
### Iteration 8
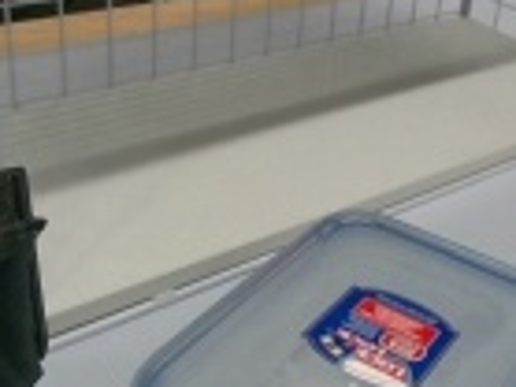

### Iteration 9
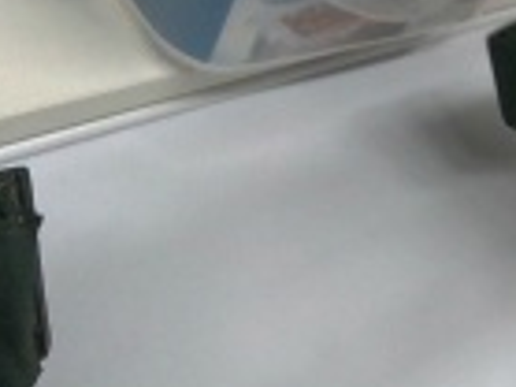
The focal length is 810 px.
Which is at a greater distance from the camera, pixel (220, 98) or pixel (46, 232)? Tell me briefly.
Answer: Pixel (220, 98) is further.
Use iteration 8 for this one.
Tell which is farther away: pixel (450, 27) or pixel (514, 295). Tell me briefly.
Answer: It's pixel (450, 27).
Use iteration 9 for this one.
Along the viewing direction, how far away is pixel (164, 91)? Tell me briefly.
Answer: That's 0.195 m.
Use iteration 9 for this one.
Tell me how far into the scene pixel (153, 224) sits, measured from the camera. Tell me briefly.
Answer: Roughly 0.181 m from the viewpoint.
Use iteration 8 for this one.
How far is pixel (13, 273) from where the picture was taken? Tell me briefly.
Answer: 0.087 m from the camera.
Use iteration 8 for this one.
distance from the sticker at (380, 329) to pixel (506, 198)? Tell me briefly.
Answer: About 0.193 m apart.
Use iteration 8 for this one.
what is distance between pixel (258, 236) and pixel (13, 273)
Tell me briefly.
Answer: approx 0.253 m
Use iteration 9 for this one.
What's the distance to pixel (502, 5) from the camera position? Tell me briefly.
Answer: Around 0.275 m.
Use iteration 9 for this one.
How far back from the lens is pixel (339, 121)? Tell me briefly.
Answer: It's 0.222 m away.
